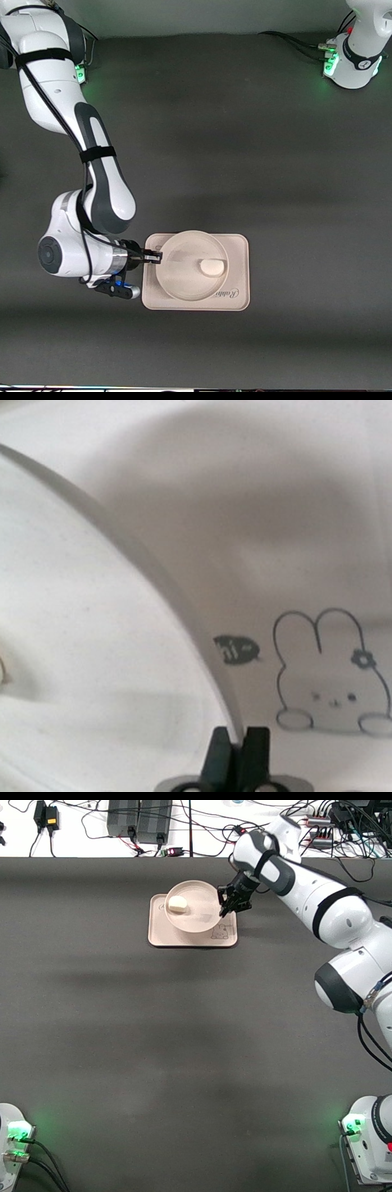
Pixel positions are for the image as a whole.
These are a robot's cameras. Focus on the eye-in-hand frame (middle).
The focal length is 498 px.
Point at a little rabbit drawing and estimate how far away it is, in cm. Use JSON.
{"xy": [335, 677], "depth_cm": 21.9}
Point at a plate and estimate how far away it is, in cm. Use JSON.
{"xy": [92, 664], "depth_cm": 18.0}
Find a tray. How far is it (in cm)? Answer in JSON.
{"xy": [364, 535], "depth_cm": 18.9}
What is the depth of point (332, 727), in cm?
22.9
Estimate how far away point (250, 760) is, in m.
0.139
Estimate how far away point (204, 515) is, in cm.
21.4
